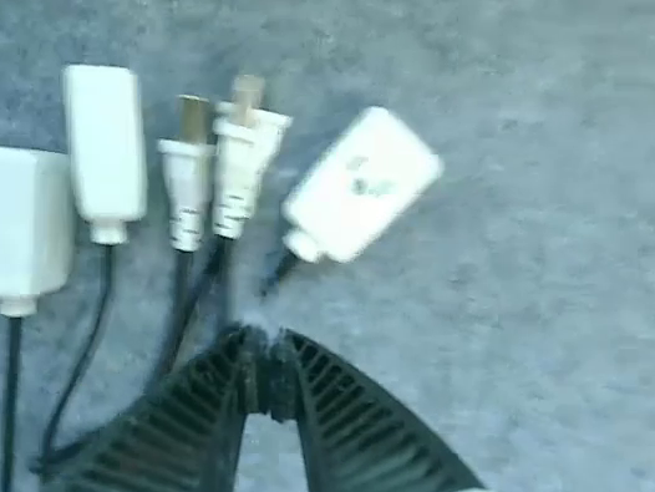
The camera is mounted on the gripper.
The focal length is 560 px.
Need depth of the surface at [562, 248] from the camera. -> roughly 0.206 m
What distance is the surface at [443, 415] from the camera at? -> roughly 0.209 m
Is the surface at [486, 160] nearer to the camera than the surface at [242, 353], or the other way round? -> the surface at [242, 353]
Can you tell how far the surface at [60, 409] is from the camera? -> roughly 0.206 m
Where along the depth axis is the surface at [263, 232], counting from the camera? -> roughly 0.205 m
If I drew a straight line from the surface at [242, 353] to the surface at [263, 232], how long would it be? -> roughly 0.094 m
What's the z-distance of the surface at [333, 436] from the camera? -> roughly 0.095 m
